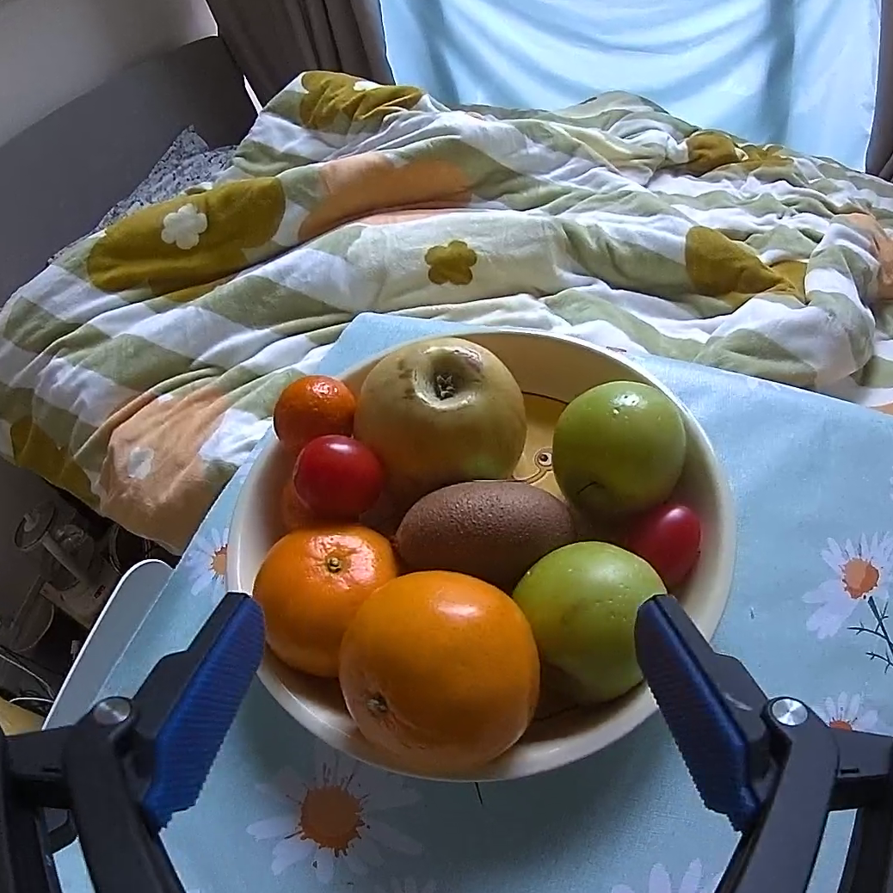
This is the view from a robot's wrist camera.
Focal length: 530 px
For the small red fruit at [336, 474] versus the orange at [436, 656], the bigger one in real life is the orange.
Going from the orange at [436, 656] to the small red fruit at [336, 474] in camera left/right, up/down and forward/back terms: 37 mm left, 44 mm up and 62 mm forward.
